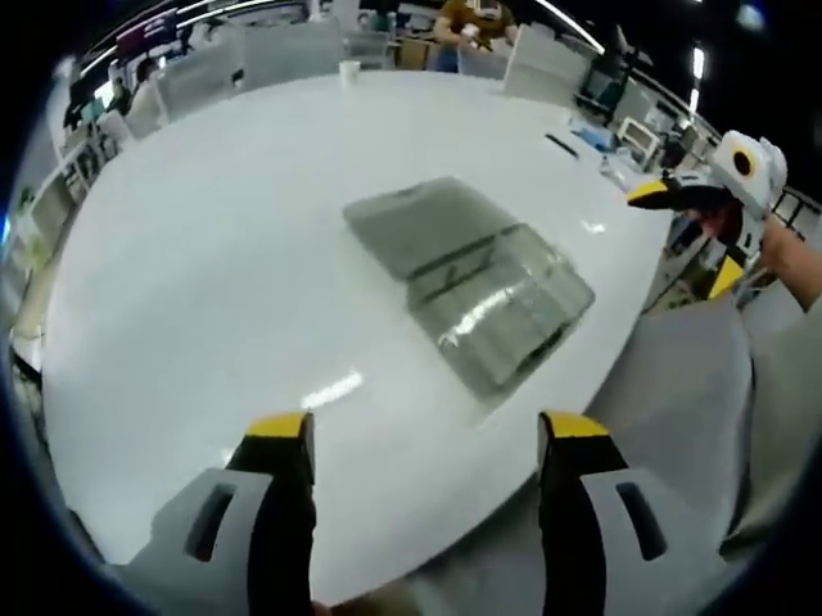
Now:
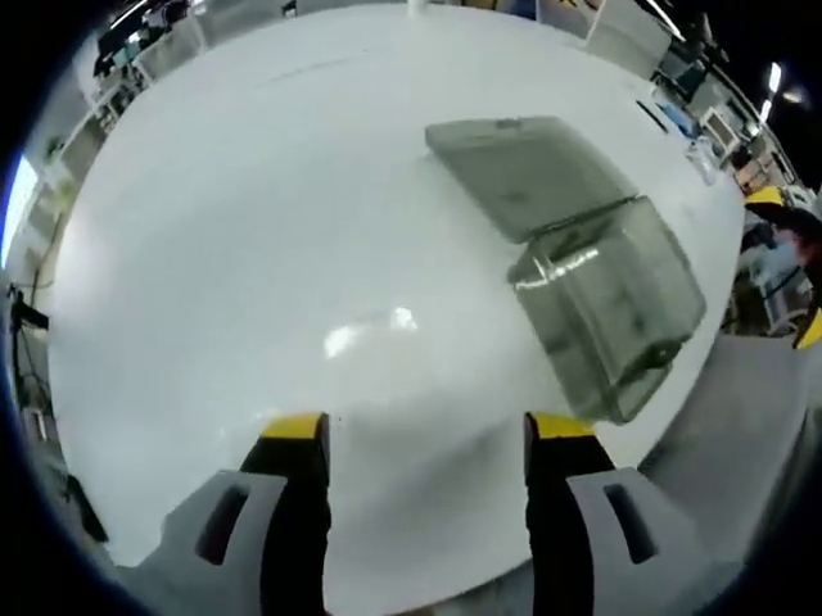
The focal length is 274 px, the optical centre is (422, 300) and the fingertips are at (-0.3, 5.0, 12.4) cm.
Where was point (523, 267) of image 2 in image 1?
[412, 300]
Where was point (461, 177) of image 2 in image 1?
[367, 242]
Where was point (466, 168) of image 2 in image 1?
[372, 233]
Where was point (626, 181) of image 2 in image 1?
[505, 215]
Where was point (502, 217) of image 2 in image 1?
[393, 267]
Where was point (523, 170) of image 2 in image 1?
[416, 227]
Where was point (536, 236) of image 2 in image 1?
[416, 276]
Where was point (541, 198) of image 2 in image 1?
[428, 245]
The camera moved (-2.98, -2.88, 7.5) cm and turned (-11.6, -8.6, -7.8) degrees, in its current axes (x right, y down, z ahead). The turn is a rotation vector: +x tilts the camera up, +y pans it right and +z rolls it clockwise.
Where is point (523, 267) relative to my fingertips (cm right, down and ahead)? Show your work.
In image 1: (412, 300)
Lens distortion: too large to triangulate
Depth by eye ≈ 15.5 cm
Right of the camera ≈ 6.0 cm
Down from the camera ≈ -1.9 cm
From the fingertips = (right, down, depth) - fingertips = (6.0, -1.9, 15.5) - (-0.3, 5.0, 12.4) = (6.3, -6.9, 3.1) cm
Would closing now pinch that exact spot? no
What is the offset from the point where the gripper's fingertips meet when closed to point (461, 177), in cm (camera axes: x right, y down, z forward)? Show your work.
In image 1: (367, 242)
Lens distortion: too large to triangulate
Depth by eye ≈ 16.6 cm
Right of the camera ≈ 2.6 cm
Down from the camera ≈ -8.0 cm
From the fingertips = (right, down, depth) - fingertips = (2.6, -8.0, 16.6) - (-0.3, 5.0, 12.4) = (2.9, -13.0, 4.2) cm
Would closing now pinch that exact spot? no
